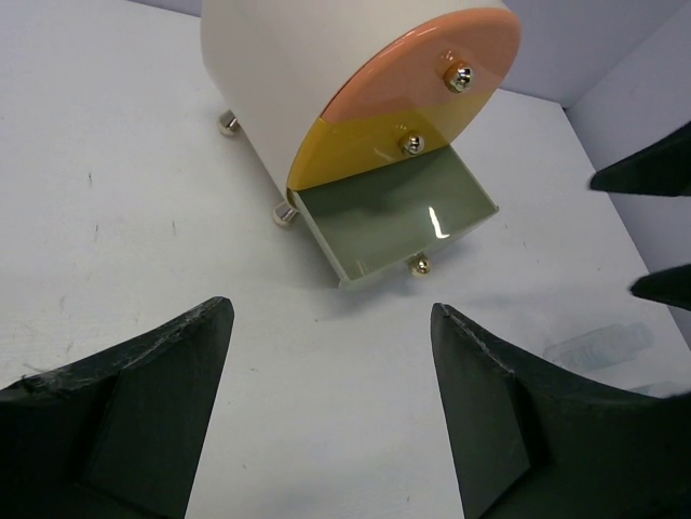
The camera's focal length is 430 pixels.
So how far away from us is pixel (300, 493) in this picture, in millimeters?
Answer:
339 millimeters
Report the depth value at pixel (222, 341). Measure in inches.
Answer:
5.7 inches
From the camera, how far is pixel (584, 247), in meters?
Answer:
0.651 meters
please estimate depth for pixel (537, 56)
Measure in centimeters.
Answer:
71.9 centimeters
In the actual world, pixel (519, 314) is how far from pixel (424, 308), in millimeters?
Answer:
142 millimeters
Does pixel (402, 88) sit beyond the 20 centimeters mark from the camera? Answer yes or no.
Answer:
yes
